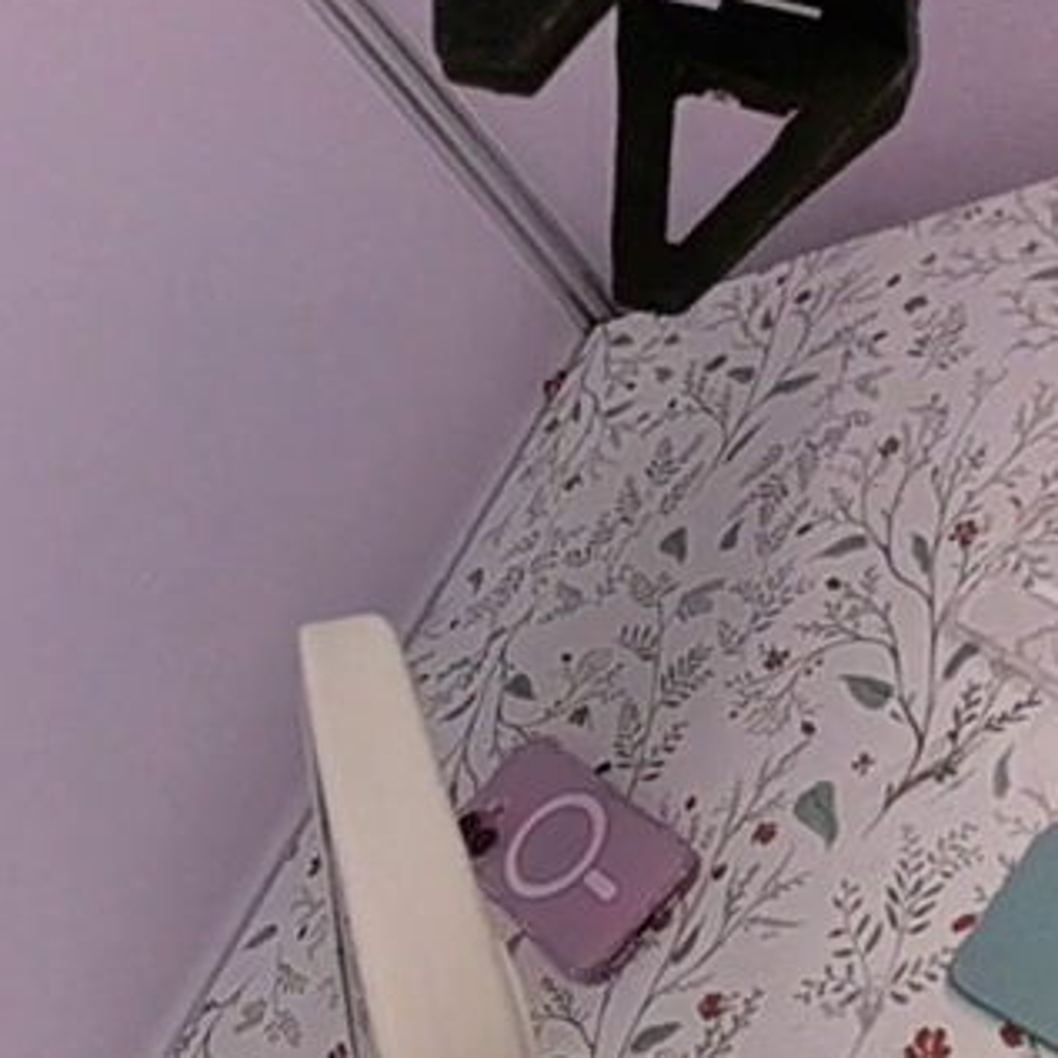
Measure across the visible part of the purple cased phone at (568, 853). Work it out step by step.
Real span ≈ 7.3 cm
Edge pixels: (514, 916), (619, 794)
Span in pixels = sqrt((619 - 514)^2 + (916 - 794)^2) = 161 px
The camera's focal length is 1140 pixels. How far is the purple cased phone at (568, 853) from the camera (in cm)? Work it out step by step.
Depth = focal length * real span / span in pixels = 1140 * 7.3 / 161 = 51.7 cm
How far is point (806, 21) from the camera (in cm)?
22.5
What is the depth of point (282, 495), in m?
0.74
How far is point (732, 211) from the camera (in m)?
0.22
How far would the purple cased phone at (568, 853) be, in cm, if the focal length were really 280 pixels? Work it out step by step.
Depth = focal length * real span / span in pixels = 280 * 7.3 / 161 = 12.7 cm
